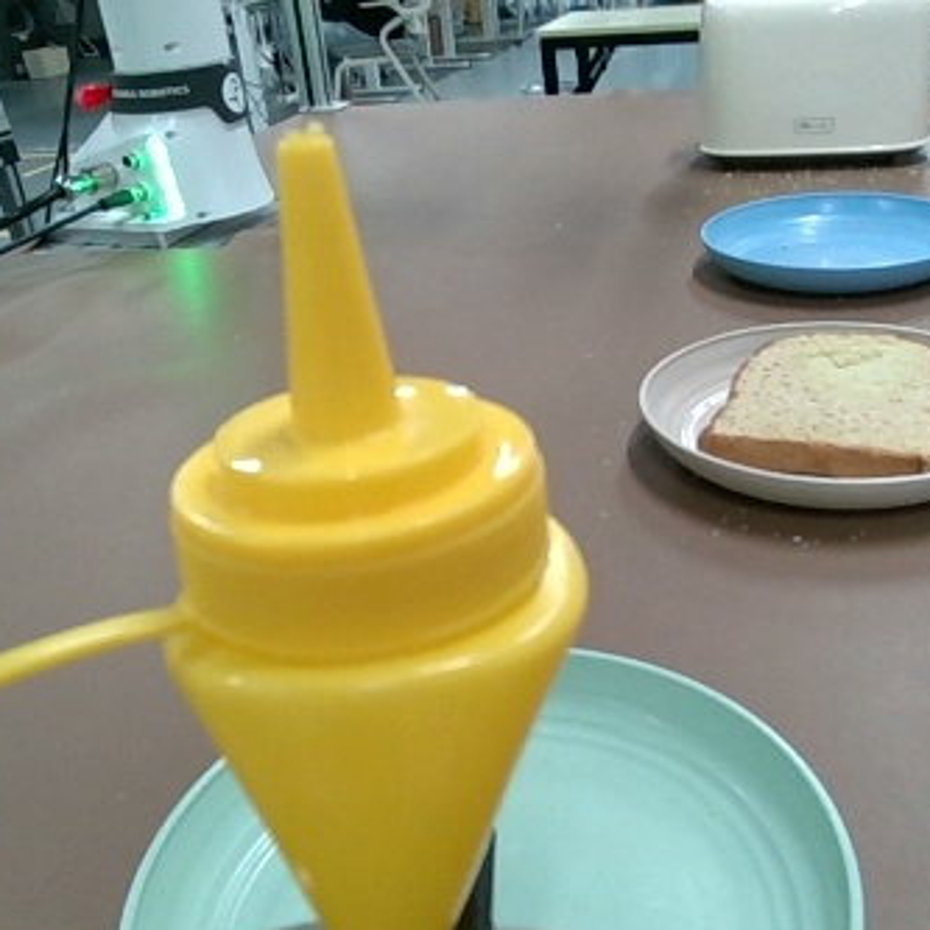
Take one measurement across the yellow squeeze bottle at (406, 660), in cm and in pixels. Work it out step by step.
True size ≈ 3.4 cm
Edges: (181, 593), (540, 701)
Size in pixels = √((540 - 181)² + (701 - 593)²) = 375 px
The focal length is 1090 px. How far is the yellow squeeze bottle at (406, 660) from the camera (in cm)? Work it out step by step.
Distance from the camera = focal length · true size / size in pixels = 1090 · 3.4 / 375 = 9.9 cm
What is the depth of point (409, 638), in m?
0.092
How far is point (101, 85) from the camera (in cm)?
105.6
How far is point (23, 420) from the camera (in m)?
0.671
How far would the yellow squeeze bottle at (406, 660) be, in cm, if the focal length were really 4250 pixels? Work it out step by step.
Distance from the camera = focal length · true size / size in pixels = 4250 · 3.4 / 375 = 38.5 cm
